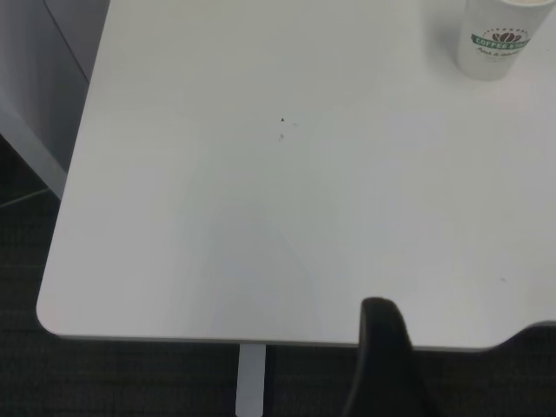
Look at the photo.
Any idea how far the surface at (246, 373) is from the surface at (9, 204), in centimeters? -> approximately 86.9 centimeters
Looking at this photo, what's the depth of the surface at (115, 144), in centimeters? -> approximately 57.3 centimeters
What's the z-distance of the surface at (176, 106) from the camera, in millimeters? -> approximately 591 millimeters
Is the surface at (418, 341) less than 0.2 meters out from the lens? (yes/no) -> no
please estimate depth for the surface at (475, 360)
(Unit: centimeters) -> approximately 132.1 centimeters
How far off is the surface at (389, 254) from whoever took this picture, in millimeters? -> approximately 504 millimeters
